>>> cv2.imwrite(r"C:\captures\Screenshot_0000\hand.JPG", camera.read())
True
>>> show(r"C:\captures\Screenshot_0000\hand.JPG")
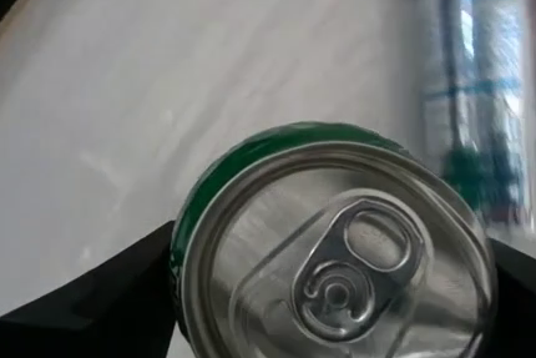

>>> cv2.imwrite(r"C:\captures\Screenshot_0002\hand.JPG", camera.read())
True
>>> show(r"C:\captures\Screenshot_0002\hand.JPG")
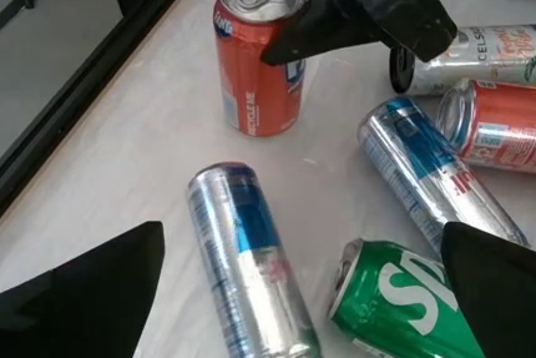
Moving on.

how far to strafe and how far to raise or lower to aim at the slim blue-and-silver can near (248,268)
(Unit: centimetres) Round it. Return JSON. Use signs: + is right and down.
{"right_cm": -2, "down_cm": 8}
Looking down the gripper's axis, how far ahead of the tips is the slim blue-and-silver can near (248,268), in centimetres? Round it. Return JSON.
{"answer_cm": 10}
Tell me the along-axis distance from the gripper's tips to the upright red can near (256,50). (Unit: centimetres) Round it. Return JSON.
{"answer_cm": 17}
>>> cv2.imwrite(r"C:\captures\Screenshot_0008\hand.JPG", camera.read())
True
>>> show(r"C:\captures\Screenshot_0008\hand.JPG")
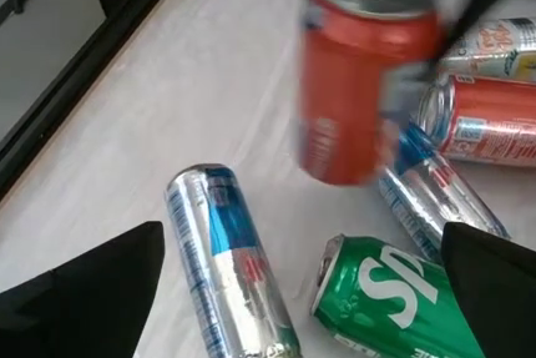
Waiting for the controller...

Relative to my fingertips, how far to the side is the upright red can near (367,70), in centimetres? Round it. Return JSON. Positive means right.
{"right_cm": 4}
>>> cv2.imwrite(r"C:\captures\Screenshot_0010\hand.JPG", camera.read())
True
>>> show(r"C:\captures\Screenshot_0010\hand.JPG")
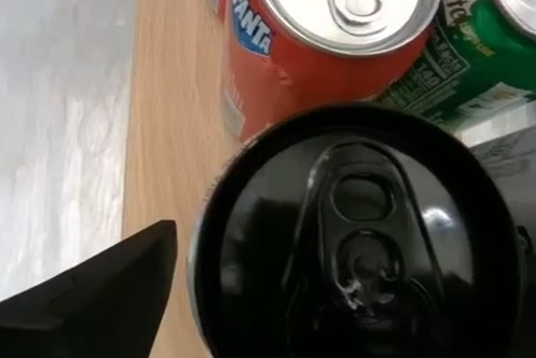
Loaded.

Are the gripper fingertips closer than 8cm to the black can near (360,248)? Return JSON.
{"answer": true}
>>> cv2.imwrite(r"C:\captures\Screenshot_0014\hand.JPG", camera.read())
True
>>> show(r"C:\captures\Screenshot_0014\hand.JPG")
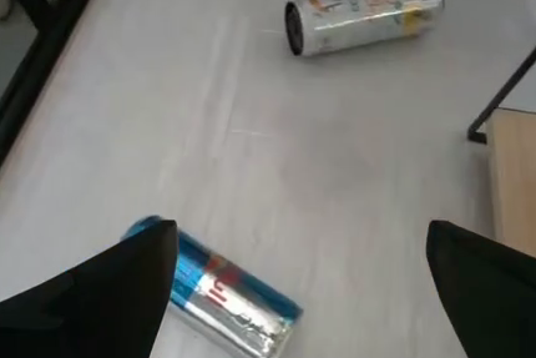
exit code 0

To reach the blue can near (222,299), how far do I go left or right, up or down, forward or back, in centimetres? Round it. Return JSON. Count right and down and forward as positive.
{"right_cm": -4, "down_cm": 12, "forward_cm": 13}
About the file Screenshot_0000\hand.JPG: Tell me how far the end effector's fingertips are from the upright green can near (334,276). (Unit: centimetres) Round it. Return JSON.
{"answer_cm": 4}
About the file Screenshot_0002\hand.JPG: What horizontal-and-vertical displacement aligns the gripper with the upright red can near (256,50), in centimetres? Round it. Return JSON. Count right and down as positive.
{"right_cm": -1, "down_cm": -4}
